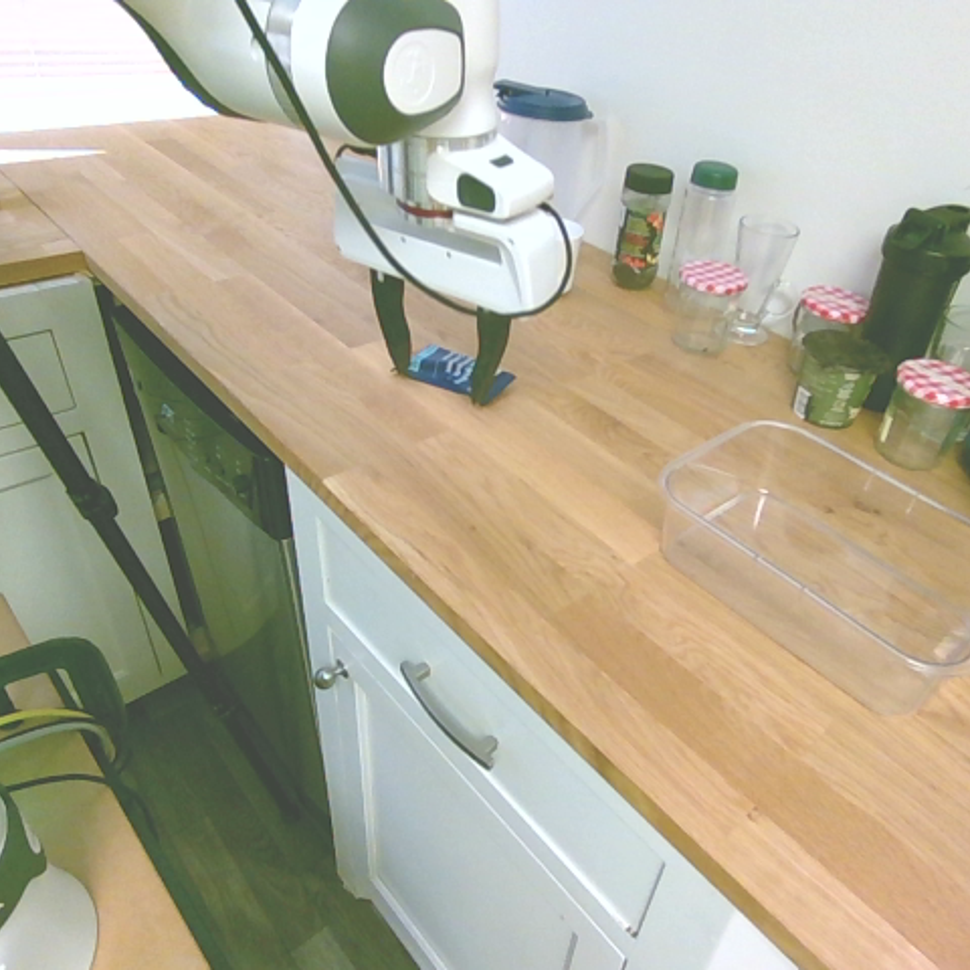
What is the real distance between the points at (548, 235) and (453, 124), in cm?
10.0
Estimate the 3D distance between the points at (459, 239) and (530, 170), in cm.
7.5
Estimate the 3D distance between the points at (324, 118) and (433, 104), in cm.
6.6
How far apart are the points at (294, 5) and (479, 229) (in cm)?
18.9
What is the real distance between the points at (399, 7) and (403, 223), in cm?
19.6
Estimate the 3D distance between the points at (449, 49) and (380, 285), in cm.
23.5
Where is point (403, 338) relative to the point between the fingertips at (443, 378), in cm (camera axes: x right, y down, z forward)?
-3.5, -3.5, -0.7
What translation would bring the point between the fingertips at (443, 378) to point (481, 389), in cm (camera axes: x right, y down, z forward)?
3.7, 1.3, -3.2
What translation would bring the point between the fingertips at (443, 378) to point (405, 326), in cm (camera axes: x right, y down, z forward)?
-3.2, -4.5, -1.1
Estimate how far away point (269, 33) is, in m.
0.45
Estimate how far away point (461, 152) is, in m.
0.55
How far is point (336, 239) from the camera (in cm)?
65.9
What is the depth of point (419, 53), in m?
0.45
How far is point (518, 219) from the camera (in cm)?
56.0
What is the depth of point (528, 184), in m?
0.55
